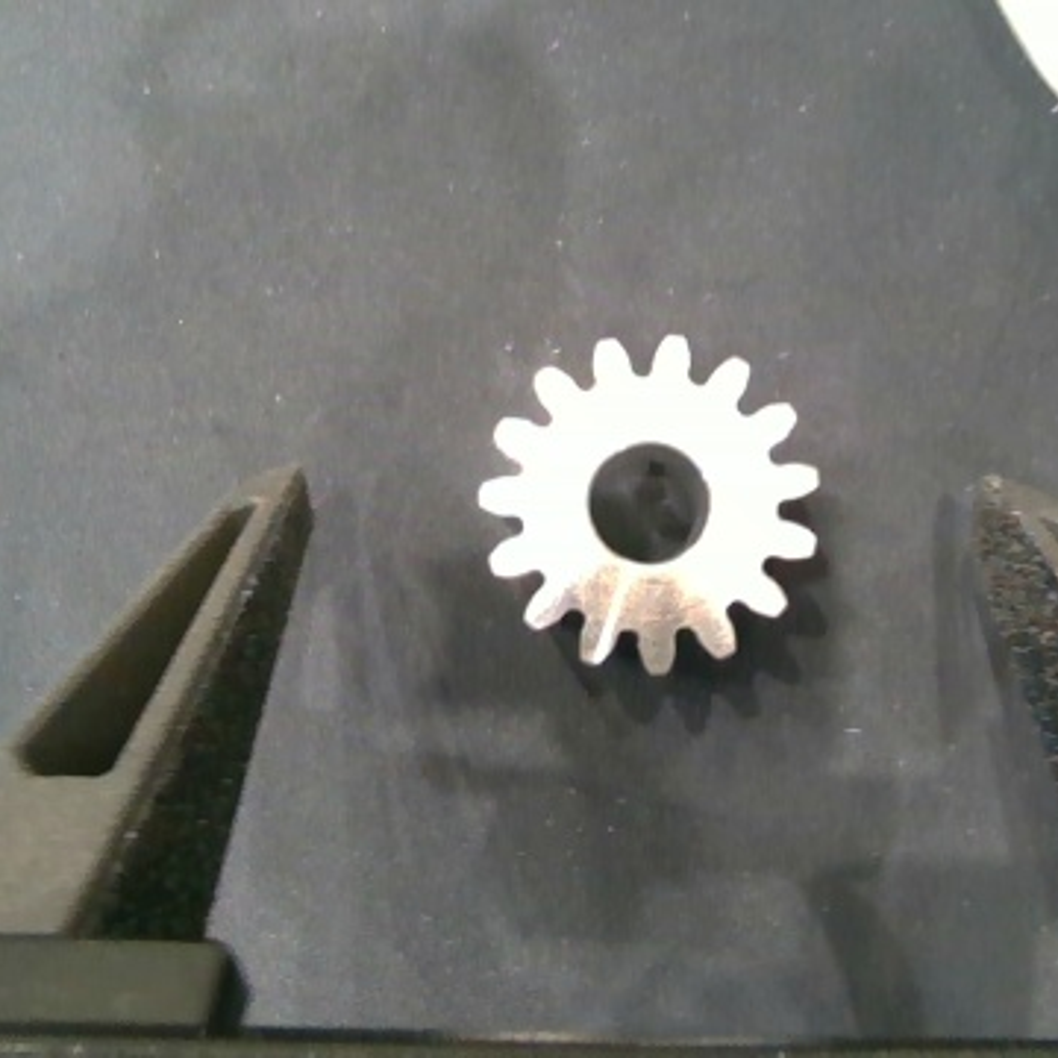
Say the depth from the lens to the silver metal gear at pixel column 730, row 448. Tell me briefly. 0.12 m.
